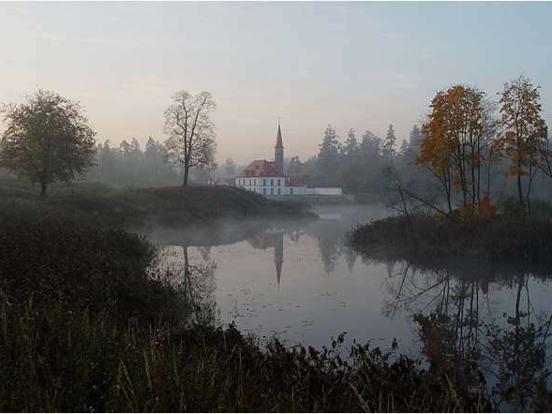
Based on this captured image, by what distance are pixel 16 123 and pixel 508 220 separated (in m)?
35.1

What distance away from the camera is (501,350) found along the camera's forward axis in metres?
9.86

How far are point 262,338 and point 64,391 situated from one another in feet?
18.7

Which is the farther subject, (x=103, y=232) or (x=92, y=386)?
(x=103, y=232)

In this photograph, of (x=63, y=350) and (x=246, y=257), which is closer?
(x=63, y=350)

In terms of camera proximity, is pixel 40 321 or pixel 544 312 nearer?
pixel 40 321

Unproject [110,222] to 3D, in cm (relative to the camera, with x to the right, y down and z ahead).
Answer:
(-1165, 109, 3239)

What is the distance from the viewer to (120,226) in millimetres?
32370

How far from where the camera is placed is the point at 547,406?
6.36 metres

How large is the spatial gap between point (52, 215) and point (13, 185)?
17.3m

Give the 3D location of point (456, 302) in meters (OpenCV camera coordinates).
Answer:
(5.76, 3.03, 14.42)

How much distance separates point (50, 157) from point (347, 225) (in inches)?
1048

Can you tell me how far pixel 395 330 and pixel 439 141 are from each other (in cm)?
1832

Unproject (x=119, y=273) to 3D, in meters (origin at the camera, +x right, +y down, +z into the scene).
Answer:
(-4.09, 1.73, 12.04)

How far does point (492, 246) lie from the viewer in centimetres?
2153

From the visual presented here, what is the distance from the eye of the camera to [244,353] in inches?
309

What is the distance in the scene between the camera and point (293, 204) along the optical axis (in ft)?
203

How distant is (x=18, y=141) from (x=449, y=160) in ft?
101

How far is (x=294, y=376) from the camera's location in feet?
22.2

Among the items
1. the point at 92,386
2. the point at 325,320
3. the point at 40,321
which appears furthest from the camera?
the point at 325,320

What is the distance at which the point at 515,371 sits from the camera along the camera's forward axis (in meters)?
8.76

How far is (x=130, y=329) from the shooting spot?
305 inches

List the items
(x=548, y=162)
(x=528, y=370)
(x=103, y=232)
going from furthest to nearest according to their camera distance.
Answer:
(x=548, y=162)
(x=103, y=232)
(x=528, y=370)
